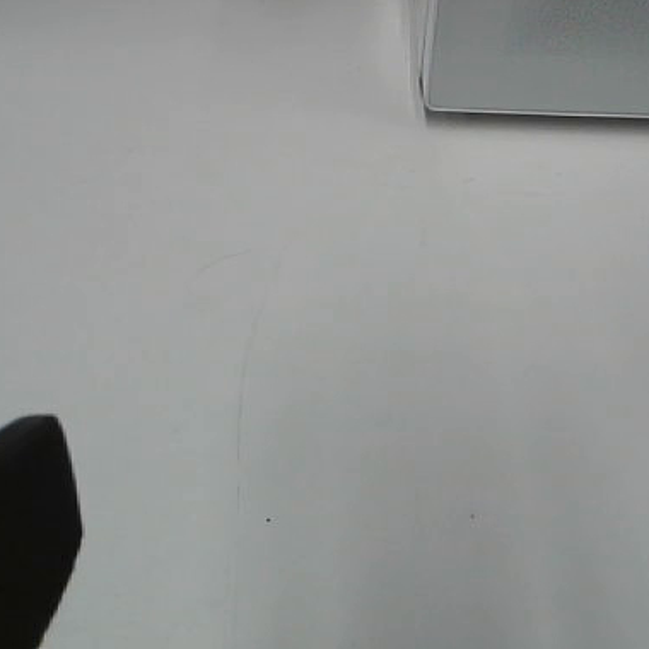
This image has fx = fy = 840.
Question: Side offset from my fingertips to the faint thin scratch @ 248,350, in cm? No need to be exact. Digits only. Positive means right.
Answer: -8

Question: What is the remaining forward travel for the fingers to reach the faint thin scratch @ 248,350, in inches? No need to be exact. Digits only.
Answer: 11

